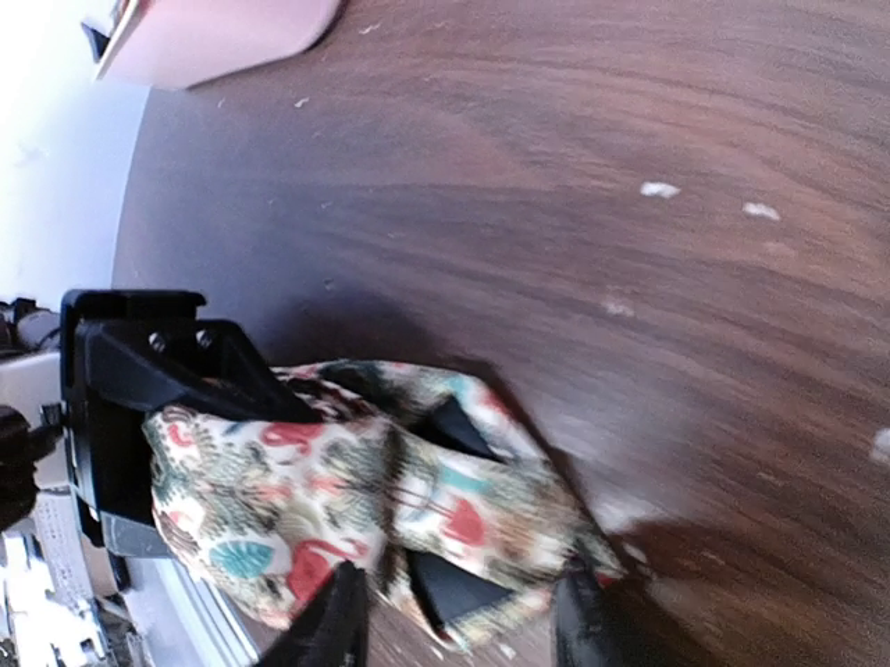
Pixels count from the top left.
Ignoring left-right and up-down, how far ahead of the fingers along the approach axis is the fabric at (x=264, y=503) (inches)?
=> 0.6in.
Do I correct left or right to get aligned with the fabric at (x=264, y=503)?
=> I'd say left.
